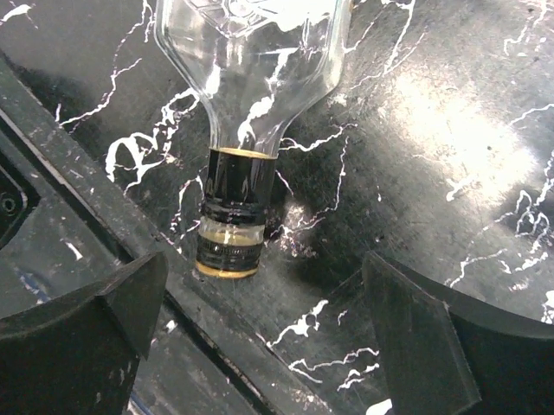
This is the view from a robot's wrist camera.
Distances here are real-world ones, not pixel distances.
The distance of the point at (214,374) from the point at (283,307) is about 3 inches.
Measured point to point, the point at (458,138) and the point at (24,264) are 11 inches apart.
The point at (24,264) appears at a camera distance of 9 inches.
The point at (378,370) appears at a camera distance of 8 inches.
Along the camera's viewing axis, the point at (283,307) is 8 inches out.
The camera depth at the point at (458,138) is 7 inches.
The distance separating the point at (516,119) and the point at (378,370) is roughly 6 inches.
